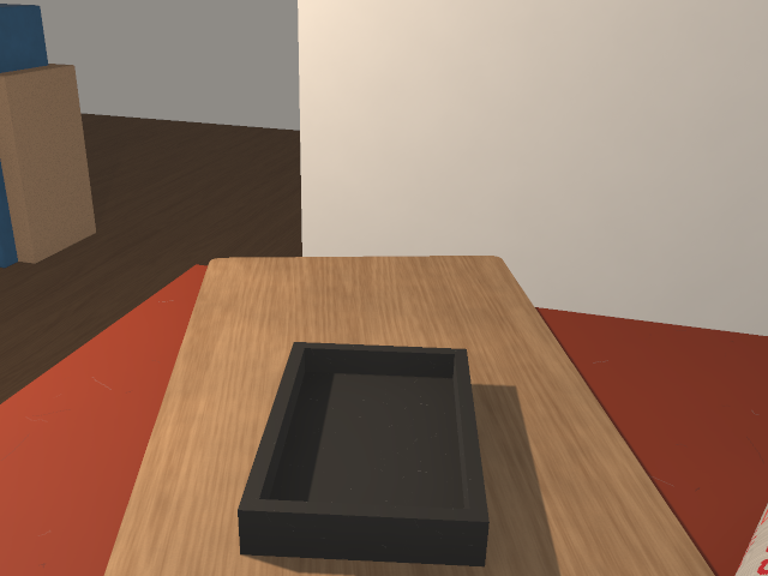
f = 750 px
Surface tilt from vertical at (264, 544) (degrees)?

0

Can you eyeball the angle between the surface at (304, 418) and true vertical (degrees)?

90

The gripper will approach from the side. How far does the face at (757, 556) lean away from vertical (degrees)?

32

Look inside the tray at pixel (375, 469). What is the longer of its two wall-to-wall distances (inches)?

6

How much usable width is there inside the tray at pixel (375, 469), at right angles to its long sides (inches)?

4

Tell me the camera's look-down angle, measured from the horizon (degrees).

23

